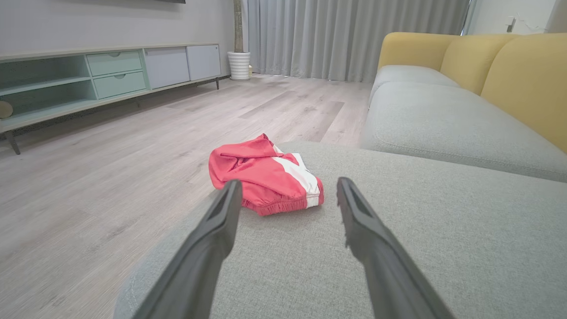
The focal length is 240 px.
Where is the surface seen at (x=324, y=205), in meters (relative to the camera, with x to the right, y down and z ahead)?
(0.060, 0.067, 0.349)

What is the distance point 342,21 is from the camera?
11.308ft

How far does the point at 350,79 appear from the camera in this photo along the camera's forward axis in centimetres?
373.8

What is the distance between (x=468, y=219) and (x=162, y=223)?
2.918 feet

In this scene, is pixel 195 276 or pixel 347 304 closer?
pixel 195 276

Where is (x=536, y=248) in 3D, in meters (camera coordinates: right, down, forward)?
(0.302, 0.106, 0.264)

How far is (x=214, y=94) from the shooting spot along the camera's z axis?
266.1 centimetres

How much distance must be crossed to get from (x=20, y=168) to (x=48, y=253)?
0.794 metres

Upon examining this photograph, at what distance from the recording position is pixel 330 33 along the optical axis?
11.741 feet

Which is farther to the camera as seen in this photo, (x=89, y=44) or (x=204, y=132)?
(x=89, y=44)

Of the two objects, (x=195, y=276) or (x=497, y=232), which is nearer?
(x=195, y=276)

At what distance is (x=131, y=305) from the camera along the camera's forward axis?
0.253 meters

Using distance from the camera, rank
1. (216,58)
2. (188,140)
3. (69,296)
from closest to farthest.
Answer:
(69,296) < (188,140) < (216,58)

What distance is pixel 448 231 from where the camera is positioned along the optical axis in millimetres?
295

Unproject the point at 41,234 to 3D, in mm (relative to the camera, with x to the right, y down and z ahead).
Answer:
(-831, 257, 793)

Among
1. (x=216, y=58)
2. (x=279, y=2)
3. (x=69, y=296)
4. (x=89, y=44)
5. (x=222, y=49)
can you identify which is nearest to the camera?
(x=69, y=296)

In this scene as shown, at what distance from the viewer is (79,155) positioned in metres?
1.318

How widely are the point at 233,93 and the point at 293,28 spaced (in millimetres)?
1788

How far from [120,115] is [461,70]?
270.8 centimetres

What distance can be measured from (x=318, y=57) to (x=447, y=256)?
3921 mm

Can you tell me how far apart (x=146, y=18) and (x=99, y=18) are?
0.459 metres

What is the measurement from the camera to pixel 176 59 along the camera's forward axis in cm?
222.4

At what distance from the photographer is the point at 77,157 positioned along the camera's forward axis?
1296 millimetres
